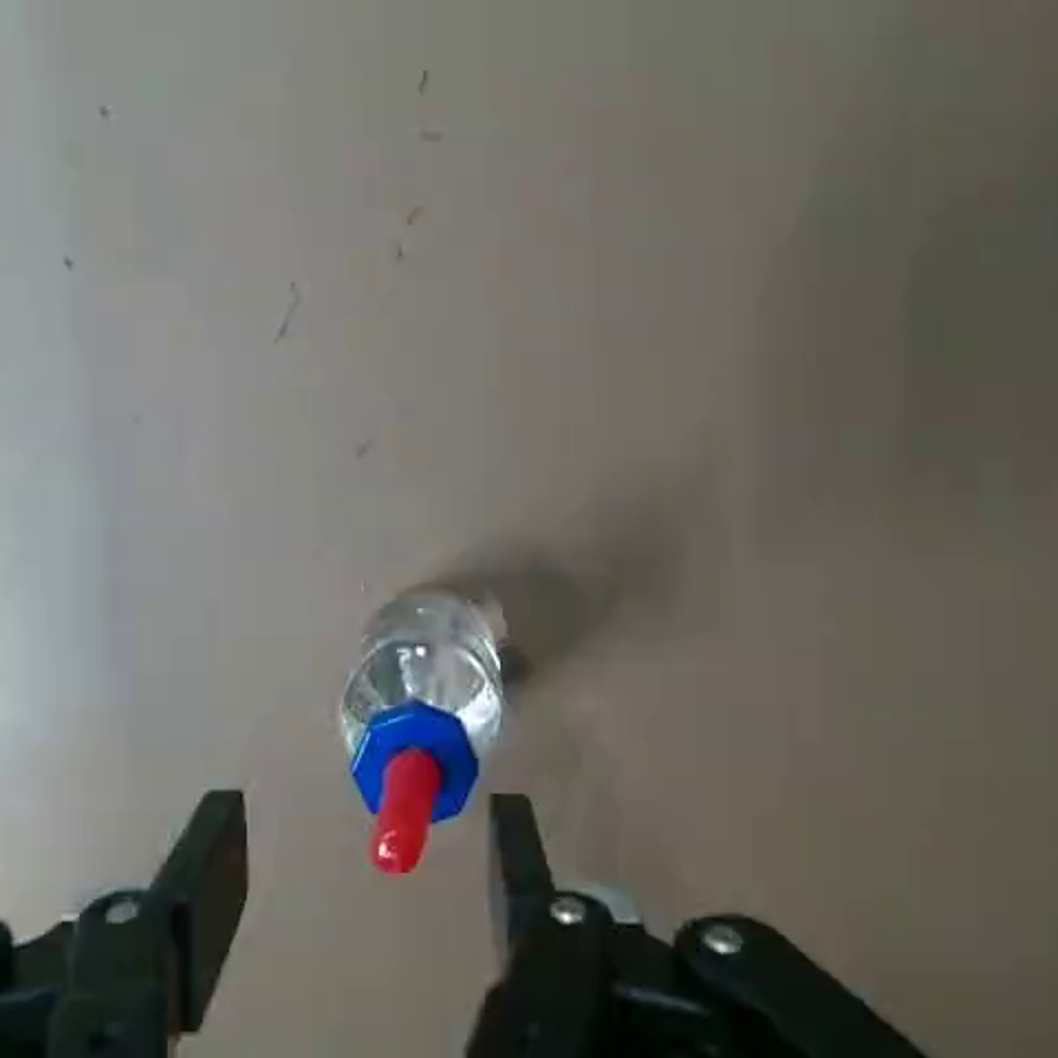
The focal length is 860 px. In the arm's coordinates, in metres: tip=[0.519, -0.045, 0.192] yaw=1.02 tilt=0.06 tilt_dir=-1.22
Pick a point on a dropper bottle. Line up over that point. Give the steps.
Dropper bottle: at (419, 706)
Spot straight below the gripper: (415, 596)
Gap right in the image ≈ 0.005 m
Gap up in the image ≈ -0.011 m
Image right, in the arm's axes = (cos(yaw), sin(yaw)) = (cos(1.02), sin(1.02)) = (0.523, 0.852)
Image up, in the arm's axes = (-sin(yaw), cos(yaw)) = (-0.852, 0.523)
Move = gap right × image right + gap up × image up = 0.005 × (0.523, 0.852) + (-0.011) × (-0.852, 0.523) = (0.012, -0.001) m
Goal = tip + move = (0.519, -0.045) + (0.012, -0.001) = (0.531, -0.046) m
Distance to move = √(0.012² + (-0.001)²) = 0.012 m
Lined up before the move (within 0.02 m)? 0.012 < 0.02, so yes
